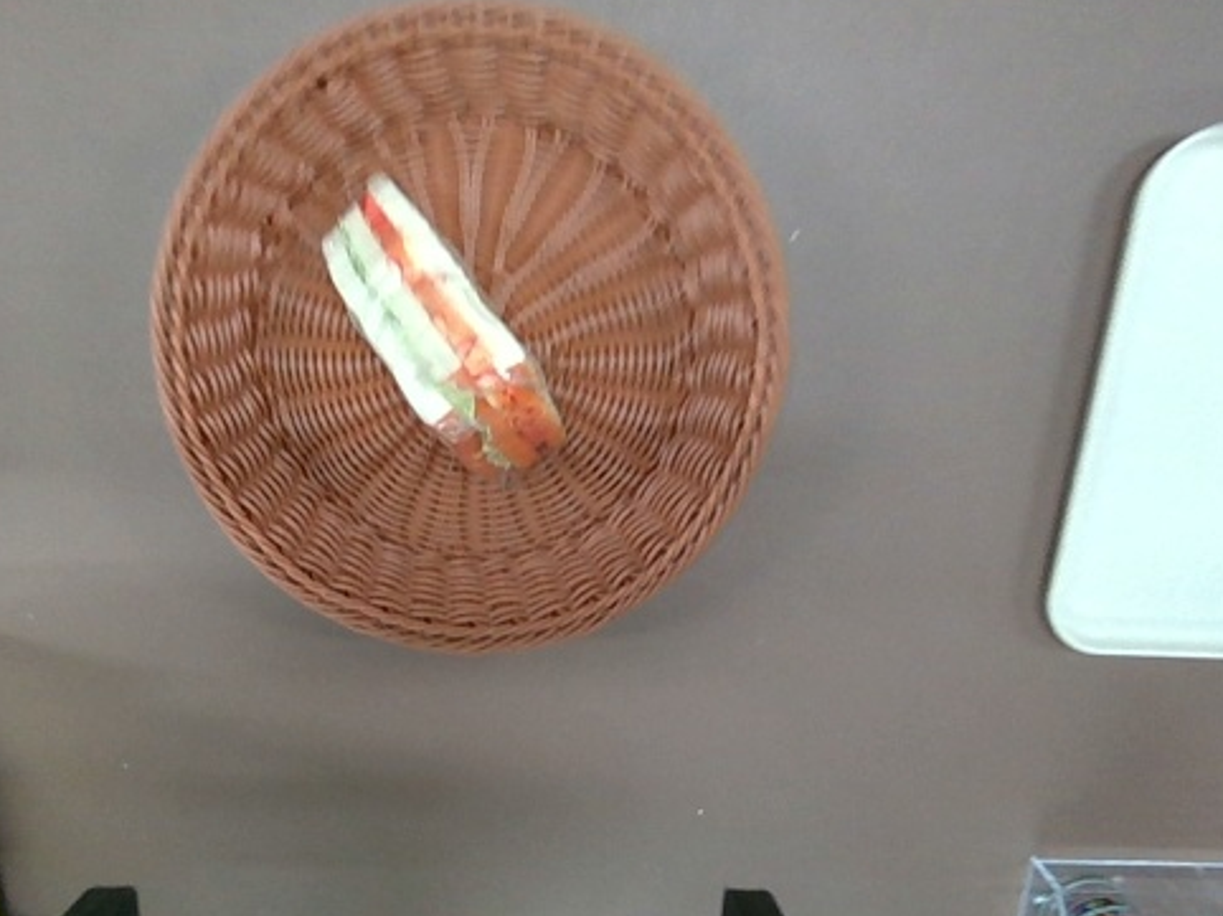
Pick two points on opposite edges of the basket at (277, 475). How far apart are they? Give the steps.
Physical span ≈ 28.9 cm
Edge pixels: (153, 326), (785, 326)
Span in pixels = 785 − 153 = 632 px
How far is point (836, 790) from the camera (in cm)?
58.5
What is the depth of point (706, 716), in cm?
57.2
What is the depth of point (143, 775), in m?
0.60
